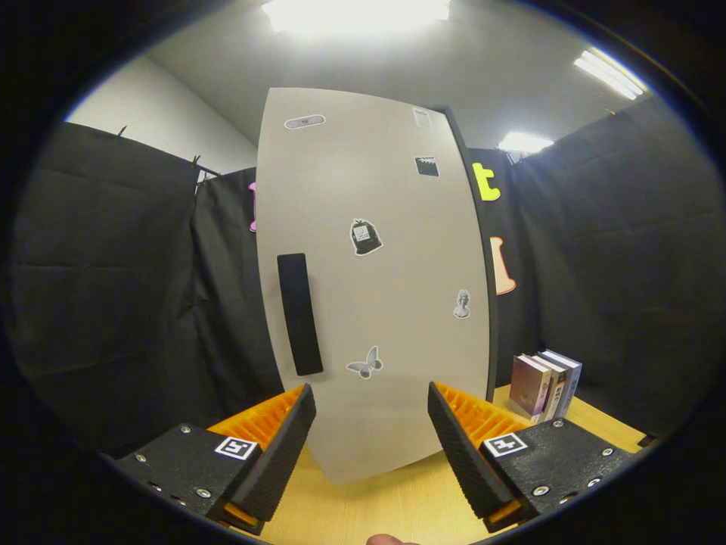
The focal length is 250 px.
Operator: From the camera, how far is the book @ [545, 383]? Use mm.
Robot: 462 mm
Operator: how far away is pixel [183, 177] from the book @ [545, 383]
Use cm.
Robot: 189 cm
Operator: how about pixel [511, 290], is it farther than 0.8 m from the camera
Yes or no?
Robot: yes
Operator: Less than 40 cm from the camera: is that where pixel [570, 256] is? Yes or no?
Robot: no
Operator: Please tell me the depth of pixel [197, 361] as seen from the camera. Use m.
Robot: 0.85 m
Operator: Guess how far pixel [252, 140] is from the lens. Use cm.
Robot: 230 cm
